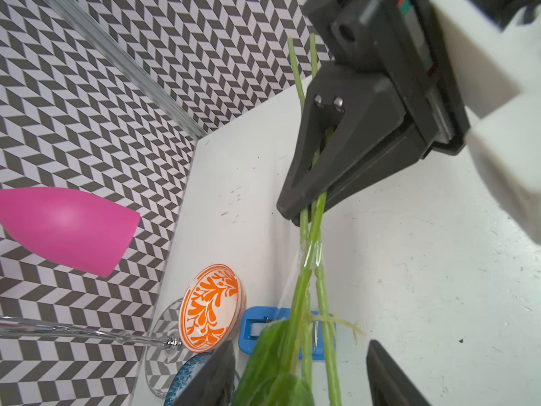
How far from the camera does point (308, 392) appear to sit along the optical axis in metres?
0.08

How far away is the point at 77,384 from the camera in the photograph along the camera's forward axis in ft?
1.25

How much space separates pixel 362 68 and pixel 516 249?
256mm

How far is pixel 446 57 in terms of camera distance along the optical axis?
92 millimetres

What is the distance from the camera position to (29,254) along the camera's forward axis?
39.5 centimetres

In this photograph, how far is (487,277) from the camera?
8.28 inches

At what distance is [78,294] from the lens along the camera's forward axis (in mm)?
424

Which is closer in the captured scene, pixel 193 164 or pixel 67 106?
pixel 67 106

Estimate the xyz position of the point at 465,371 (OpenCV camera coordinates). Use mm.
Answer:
(183, 149, 188)

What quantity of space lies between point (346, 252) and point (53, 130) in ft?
1.90

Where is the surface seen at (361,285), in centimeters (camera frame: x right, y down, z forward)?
(11.7, 9.9, 27.6)

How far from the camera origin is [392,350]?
0.744 ft

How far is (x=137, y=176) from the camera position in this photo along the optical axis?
0.59m

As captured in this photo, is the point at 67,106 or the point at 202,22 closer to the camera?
the point at 67,106

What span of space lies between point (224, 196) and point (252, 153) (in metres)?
0.12

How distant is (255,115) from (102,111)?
349 mm

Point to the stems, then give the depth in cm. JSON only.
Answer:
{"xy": [311, 246], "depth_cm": 11.0}

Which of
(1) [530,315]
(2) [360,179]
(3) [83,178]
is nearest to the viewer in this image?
(2) [360,179]
